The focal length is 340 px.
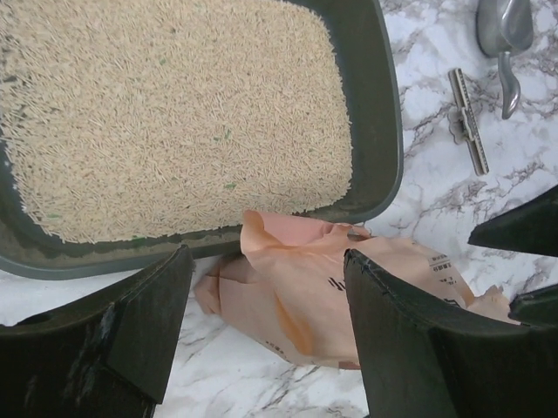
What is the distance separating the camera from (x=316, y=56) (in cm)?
36.3

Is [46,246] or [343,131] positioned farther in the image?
[343,131]

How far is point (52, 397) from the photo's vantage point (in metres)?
0.06

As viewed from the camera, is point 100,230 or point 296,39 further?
point 296,39

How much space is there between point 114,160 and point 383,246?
0.23 meters

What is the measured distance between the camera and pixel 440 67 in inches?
17.67

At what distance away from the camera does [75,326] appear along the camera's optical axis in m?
0.07

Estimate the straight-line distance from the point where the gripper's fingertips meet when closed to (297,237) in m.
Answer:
0.07

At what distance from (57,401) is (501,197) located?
0.56 m

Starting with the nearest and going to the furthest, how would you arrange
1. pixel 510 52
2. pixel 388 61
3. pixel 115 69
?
pixel 115 69, pixel 388 61, pixel 510 52

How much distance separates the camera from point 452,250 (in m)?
0.45

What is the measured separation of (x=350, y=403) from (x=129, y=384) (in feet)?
1.14

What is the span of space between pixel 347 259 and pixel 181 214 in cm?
19.2

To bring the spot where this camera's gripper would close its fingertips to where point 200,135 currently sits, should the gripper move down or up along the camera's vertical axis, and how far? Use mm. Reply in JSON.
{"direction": "up", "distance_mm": 89}

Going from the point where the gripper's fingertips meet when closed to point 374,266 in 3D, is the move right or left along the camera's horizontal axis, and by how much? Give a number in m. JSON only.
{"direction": "right", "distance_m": 0.039}

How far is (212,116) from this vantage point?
31.3 cm

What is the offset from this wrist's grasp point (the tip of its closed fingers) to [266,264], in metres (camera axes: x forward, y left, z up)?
(0.044, 0.002, -0.010)

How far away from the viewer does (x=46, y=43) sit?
0.26 m

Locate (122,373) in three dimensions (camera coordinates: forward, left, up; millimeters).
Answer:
(86, 41, -41)

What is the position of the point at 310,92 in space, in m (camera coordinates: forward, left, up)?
(0.357, -0.031, 0.126)

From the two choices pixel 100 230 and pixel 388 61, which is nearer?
pixel 100 230

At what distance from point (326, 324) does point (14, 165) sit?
25.5 centimetres

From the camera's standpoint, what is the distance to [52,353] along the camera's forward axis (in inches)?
2.39

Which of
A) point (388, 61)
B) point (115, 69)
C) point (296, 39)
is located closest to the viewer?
point (115, 69)

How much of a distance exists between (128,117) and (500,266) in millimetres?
510

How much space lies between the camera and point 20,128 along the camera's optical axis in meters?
0.26

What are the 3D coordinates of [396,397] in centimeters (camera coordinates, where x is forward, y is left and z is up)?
(8.4, -2.9, -4.6)
